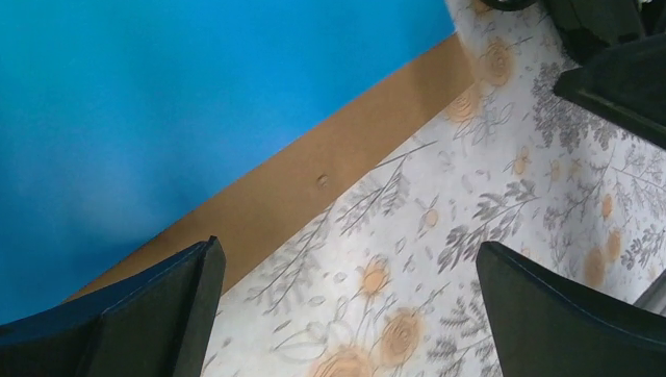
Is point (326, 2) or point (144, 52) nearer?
point (144, 52)

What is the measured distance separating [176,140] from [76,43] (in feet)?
0.133

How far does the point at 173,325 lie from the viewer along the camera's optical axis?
0.361 feet

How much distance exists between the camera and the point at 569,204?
1.078 feet

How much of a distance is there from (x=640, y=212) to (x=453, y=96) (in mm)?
298

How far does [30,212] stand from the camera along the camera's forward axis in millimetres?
133

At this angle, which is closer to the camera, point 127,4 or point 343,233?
point 127,4

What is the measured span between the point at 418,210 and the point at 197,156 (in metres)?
0.120

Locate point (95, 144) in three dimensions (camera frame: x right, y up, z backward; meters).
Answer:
(-0.074, 0.014, -0.142)

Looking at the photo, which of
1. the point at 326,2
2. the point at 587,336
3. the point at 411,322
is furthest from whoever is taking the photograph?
the point at 411,322

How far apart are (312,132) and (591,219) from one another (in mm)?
277

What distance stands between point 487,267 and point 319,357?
0.098 m

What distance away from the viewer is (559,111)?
12.35 inches

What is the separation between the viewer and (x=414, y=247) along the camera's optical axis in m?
0.232

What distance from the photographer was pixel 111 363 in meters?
0.083

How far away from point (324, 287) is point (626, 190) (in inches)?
13.12

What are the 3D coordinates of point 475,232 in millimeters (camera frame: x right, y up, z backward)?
(84, -26, -262)

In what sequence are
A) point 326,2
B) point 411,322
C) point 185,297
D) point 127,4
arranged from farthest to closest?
point 411,322
point 326,2
point 127,4
point 185,297

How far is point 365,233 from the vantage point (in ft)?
0.696

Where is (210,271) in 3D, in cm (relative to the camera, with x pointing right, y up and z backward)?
(-3.7, -2.5, -13.7)

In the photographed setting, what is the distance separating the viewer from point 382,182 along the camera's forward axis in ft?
0.713

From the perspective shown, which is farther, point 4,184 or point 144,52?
point 144,52

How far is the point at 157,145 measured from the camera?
153 millimetres
